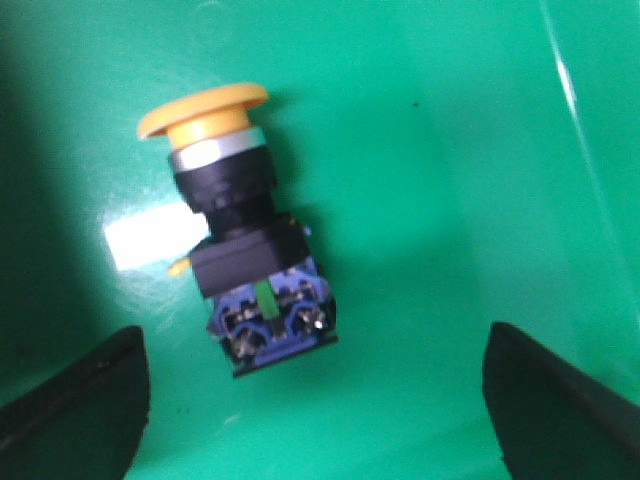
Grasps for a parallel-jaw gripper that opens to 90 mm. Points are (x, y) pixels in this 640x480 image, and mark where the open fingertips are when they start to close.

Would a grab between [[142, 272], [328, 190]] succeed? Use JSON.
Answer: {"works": true}

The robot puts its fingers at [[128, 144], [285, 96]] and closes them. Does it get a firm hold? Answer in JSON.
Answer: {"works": true}

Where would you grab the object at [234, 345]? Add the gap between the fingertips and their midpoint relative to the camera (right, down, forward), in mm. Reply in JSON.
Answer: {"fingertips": [[145, 264], [329, 201]], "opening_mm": 64, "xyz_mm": [-26, 1, 163]}

